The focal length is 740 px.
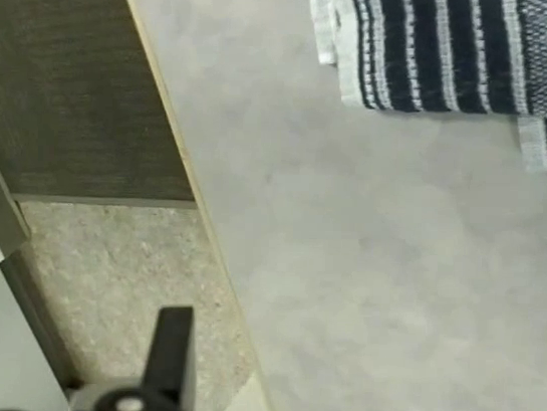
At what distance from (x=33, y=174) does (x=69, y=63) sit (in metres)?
0.427

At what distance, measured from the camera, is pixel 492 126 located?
44.8cm

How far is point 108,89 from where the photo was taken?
1.740m

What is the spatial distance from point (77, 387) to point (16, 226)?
66.3 centimetres

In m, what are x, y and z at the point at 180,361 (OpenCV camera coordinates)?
(-0.017, 0.028, 0.131)

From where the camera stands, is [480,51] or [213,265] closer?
[480,51]

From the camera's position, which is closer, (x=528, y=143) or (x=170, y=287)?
(x=528, y=143)

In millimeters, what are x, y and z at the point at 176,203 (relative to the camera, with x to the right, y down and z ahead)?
(-242, -4, 1822)

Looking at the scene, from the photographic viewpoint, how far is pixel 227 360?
2.050 metres

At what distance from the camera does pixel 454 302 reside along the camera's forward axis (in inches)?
20.87

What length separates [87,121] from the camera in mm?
1831

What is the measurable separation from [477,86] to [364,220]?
0.150 m

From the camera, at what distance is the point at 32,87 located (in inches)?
73.65

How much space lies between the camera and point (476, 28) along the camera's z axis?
39.5 centimetres

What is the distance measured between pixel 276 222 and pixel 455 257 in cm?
14.1

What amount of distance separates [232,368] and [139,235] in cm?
46.2

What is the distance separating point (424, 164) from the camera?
48.4cm

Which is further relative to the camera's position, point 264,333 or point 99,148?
point 99,148

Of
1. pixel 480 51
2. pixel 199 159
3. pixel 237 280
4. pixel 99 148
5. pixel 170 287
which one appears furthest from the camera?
pixel 170 287

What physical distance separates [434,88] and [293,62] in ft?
0.354

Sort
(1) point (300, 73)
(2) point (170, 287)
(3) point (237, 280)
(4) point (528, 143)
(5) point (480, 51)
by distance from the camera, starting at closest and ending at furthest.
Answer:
(5) point (480, 51)
(4) point (528, 143)
(1) point (300, 73)
(3) point (237, 280)
(2) point (170, 287)

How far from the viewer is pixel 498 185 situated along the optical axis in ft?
1.528

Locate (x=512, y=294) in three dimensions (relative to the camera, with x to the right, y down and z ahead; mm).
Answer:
(163, 61, 502)
